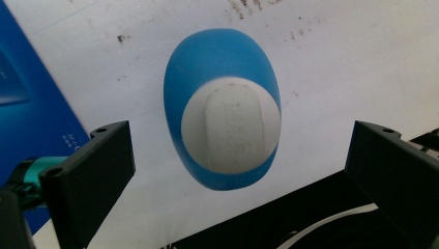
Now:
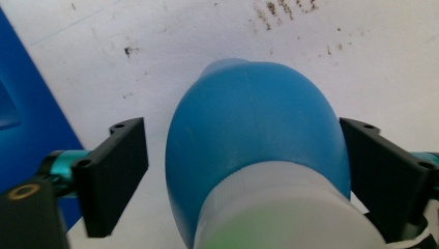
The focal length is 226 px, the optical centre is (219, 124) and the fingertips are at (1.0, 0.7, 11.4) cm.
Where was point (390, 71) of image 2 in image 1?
[343, 52]
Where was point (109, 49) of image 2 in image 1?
[103, 37]
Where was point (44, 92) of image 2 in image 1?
[45, 77]
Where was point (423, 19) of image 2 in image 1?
[366, 9]
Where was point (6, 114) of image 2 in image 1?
[14, 93]
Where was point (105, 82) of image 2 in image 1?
[101, 67]
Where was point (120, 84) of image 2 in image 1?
[115, 68]
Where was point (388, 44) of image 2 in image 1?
[340, 30]
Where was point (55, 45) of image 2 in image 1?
[54, 34]
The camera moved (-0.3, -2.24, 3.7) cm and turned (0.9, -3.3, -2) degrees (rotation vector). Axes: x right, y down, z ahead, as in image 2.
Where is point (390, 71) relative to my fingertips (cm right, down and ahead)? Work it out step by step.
Same point in image 1: (343, 52)
Lens distortion: small
Without the rotation = (343, 52) rotated by (-0.9, 3.3, 2) degrees = (362, 58)
Parallax in x = 362 - 390 = -28 px
Pixels from centre = 362 - 219 = 143 px
Depth = (focal length * move right - pixels from centre * move ahead) / parallax = (226 * (-0.3) - 143 * 3.7) / (-28) = (-67.8 - 529.1) / (-28) = -596.9 / (-28) = 21.3 cm
Right of the camera ~ 16.4 cm
Down from the camera ~ -5.1 cm
Offset = (right, down, depth) - fingertips = (16.4, -5.1, 21.3) - (1.0, 0.7, 11.4) = (15.4, -5.8, 9.9) cm
Would closing now pinch that exact spot? no
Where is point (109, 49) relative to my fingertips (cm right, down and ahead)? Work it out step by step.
Same point in image 1: (103, 37)
Lens distortion: small
Without the rotation = (103, 37) rotated by (-0.9, 3.3, 2) degrees = (123, 40)
Parallax in x = 123 - 109 = 14 px
Pixels from centre = 123 - 219 = -96 px
Depth = (focal length * move right - pixels from centre * move ahead) / parallax = (226 * (-0.3) - (-96) * 3.7) / 14 = (-67.8 - (-355.2)) / 14 = 287.4 / 14 = 20.5 cm
Right of the camera ~ -10.1 cm
Down from the camera ~ -6.9 cm
Offset = (right, down, depth) - fingertips = (-10.1, -6.9, 20.5) - (1.0, 0.7, 11.4) = (-11.1, -7.6, 9.1) cm
Would closing now pinch that exact spot? no
